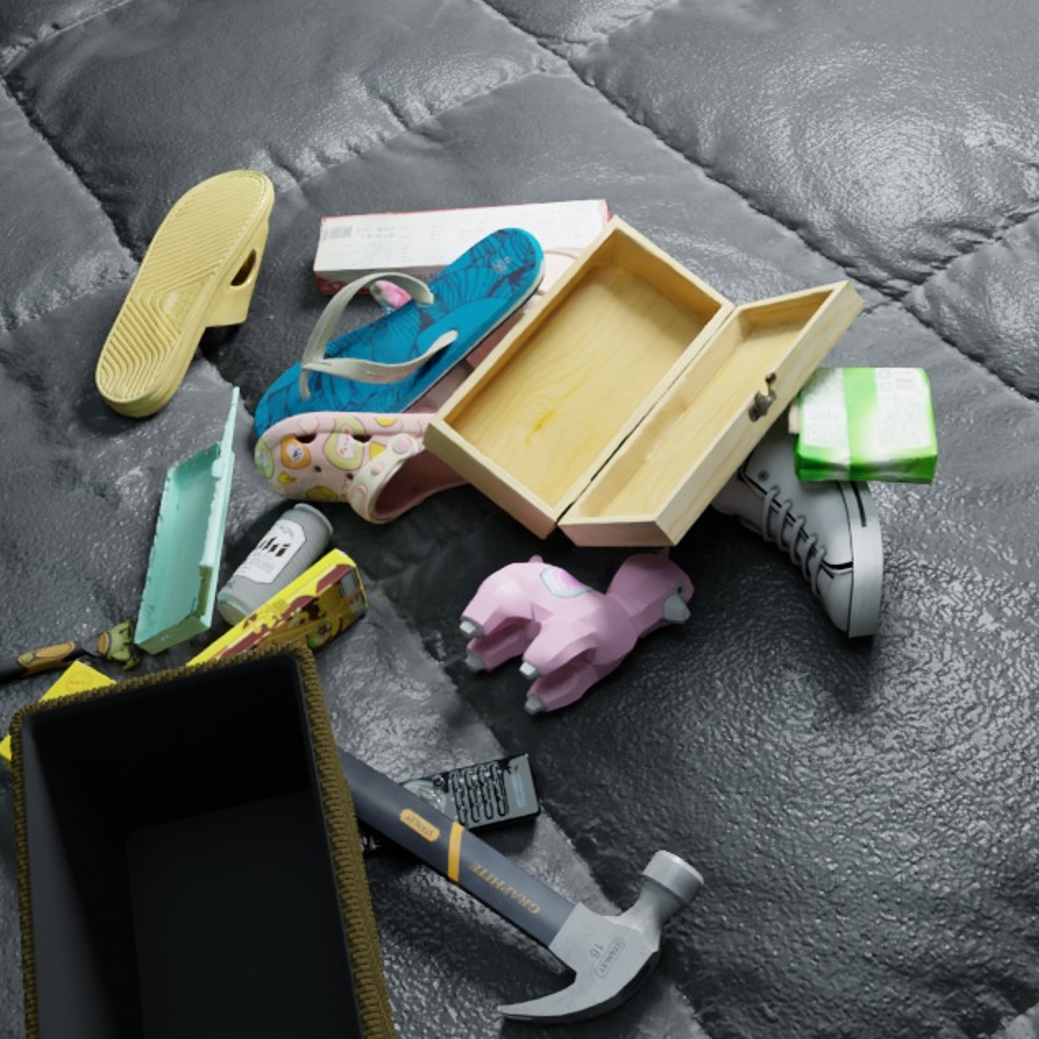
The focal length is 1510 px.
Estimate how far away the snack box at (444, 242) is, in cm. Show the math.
Opposite edges: (315, 257), (610, 214)
True size parallel to the image plane: about 27.7 cm
Size in pixels = sqrt((610 - 315)^2 + (257 - 214)^2) = 298 px
Distance = focal length * true size / size in pixels = 1510 * 27.7 / 298 = 140.4 cm
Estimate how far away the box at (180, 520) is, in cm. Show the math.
Opposite edges: (235, 387), (183, 642)
True size parallel to the image plane: about 20.7 cm
Size in pixels = sqrt((235 - 183)^2 + (642 - 387)^2) = 260 px
Distance = focal length * true size / size in pixels = 1510 * 20.7 / 260 = 120.2 cm
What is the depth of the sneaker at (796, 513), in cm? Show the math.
Opposite edges: (726, 482), (878, 628)
True size parallel to the image plane: about 15.6 cm
Size in pixels = sqrt((878 - 726)^2 + (628 - 482)^2) = 211 px
Distance = focal length * true size / size in pixels = 1510 * 15.6 / 211 = 111.6 cm
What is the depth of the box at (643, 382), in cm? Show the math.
Opposite edges: (830, 284), (617, 547)
True size parallel to the image plane: about 25.6 cm
Size in pixels = sqrt((830 - 617)^2 + (547 - 284)^2) = 338 px
Distance = focal length * true size / size in pixels = 1510 * 25.6 / 338 = 114.4 cm
